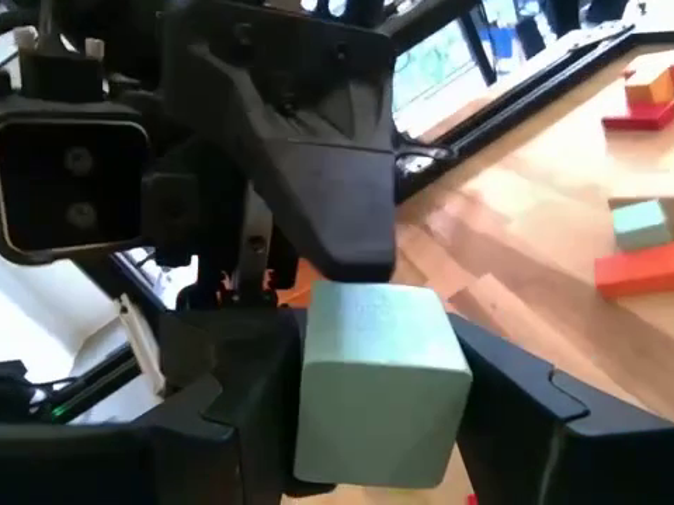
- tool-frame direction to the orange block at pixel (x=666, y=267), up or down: Down.
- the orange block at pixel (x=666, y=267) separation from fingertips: 28.0 centimeters.
